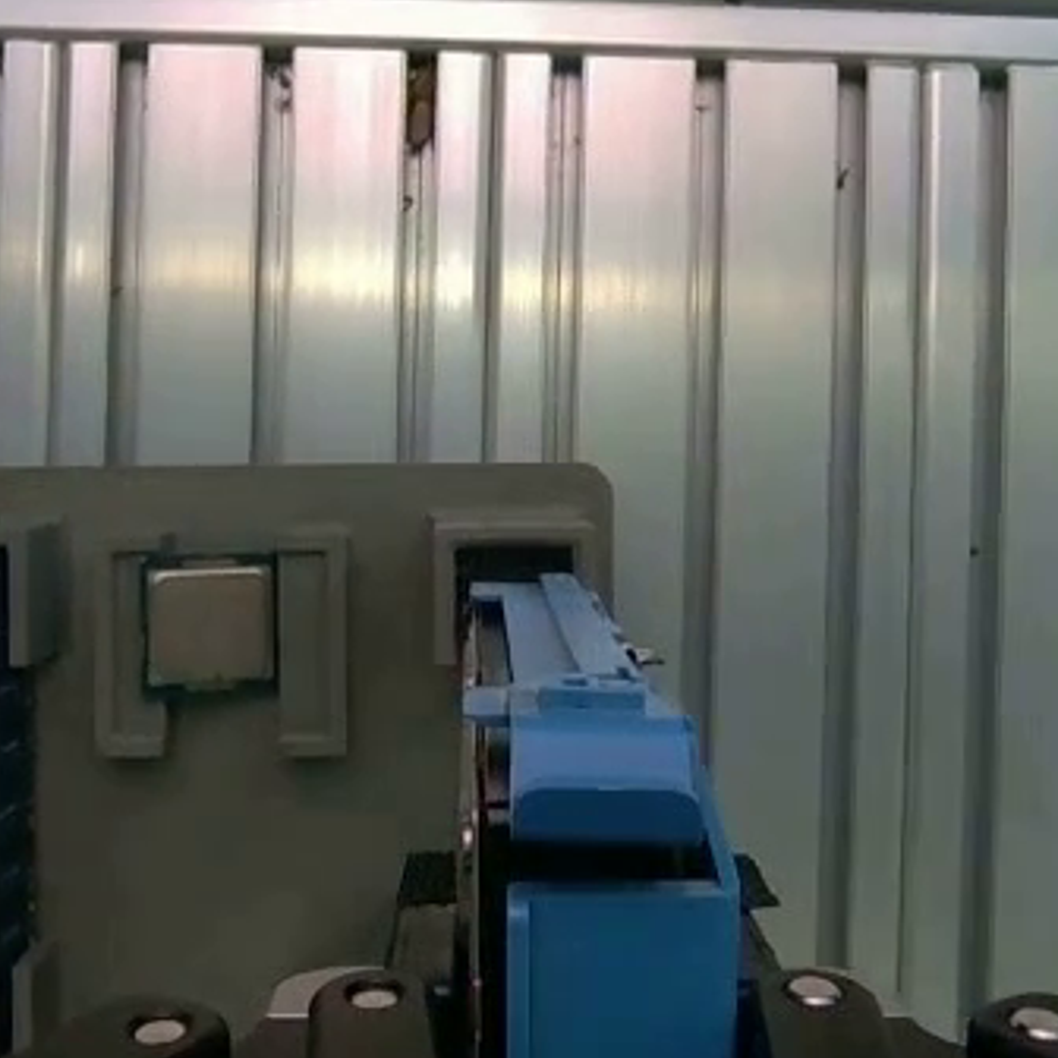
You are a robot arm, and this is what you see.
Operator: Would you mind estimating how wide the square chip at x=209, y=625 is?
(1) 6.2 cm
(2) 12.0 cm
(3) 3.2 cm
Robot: (3) 3.2 cm
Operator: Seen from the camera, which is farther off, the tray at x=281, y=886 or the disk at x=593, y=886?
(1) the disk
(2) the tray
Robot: (2) the tray
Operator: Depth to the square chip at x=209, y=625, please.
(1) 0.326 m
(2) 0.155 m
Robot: (1) 0.326 m
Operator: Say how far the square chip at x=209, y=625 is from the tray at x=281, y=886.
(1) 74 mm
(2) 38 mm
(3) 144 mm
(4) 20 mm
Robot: (1) 74 mm
